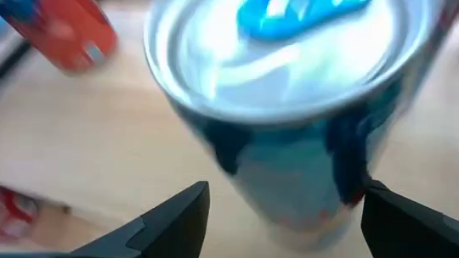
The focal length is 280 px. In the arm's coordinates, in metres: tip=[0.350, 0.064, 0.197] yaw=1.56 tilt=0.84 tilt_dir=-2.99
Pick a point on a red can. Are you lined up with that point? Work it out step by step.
Red can: pixel (14, 209)
Going straight down, the gripper lands at: (299, 230)
Gap right in the picture: about -0.342 m
Gap up in the picture: about 0.050 m
Picture right, in the arm's axes = (cos(yaw), sin(yaw)) = (cos(1.56), sin(1.56)) = (0.011, 1.000)
Picture up, in the arm's axes = (-sin(yaw), cos(yaw)) = (-1.000, 0.011)
Move = gap right * picture right + gap up * picture up = -0.342 * (0.011, 1.000) + 0.050 * (-1.000, 0.011) = (-0.054, -0.341) m
Goal = tip + move = (0.350, 0.064) + (-0.054, -0.341) = (0.296, -0.277) m
Distance to move = sqrt((-0.054)^2 + (-0.341)^2) = 0.345 m
Lined up (within 0.02 m)? 0.345 >= 0.02, so no
